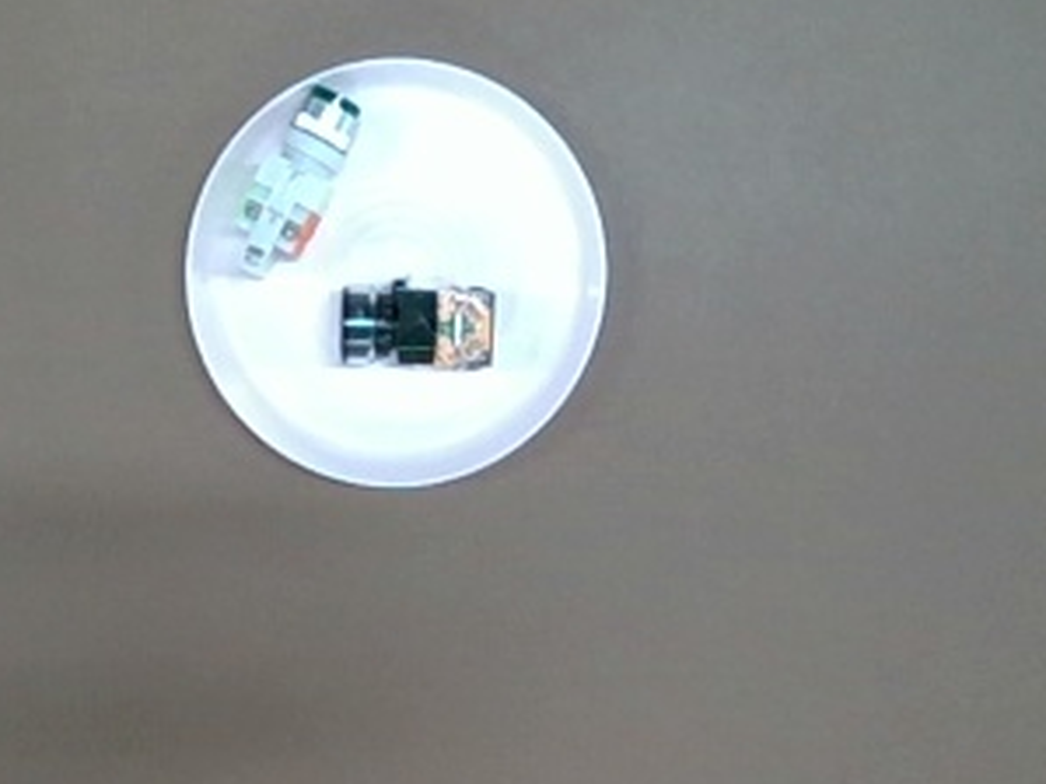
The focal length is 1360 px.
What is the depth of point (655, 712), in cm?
64.4
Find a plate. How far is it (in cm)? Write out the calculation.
Location: (456, 190)
Opposite edges: (395, 61), (395, 484)
Size in pixels = 484 − 61 = 423 px
Physical size ≈ 18.3 cm
Depth = focal length × physical size / size in pixels = 1360 × 18.3 / 423 = 58.8 cm
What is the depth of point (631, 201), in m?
0.596
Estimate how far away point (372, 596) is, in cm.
63.9
